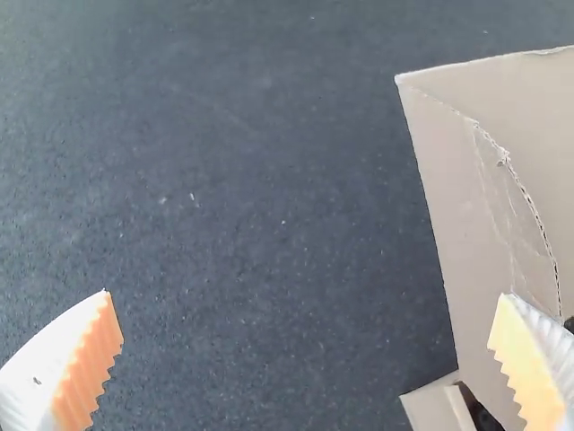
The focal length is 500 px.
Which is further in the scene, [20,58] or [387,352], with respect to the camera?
[20,58]

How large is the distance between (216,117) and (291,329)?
0.156 metres

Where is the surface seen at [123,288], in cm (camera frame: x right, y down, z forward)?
(-11.5, 3.9, 28.5)

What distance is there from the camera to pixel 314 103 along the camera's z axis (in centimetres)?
34.6

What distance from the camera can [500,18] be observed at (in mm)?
405

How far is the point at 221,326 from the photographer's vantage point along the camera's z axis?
0.923 ft

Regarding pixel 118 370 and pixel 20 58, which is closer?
pixel 118 370

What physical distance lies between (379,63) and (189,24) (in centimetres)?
16.1

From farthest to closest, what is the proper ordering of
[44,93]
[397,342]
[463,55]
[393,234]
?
[463,55] → [44,93] → [393,234] → [397,342]

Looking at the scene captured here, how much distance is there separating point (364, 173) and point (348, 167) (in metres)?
0.012

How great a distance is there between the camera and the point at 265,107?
0.343 m

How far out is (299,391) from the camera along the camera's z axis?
0.884 feet

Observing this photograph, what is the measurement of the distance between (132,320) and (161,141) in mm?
126

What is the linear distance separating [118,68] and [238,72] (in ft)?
0.327

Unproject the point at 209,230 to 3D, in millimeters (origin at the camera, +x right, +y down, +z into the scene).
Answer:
(-62, 4, 304)

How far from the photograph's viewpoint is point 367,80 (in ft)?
1.176

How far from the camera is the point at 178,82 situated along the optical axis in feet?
1.144

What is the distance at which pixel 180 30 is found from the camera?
0.371m

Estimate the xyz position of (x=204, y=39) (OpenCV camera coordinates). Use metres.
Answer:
(-0.084, -0.149, 0.367)

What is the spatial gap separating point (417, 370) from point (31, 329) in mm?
246

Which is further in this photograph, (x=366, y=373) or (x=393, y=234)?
(x=393, y=234)

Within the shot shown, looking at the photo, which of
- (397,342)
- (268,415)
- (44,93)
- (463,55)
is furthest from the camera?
(463,55)

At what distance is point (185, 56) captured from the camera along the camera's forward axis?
35.9 cm
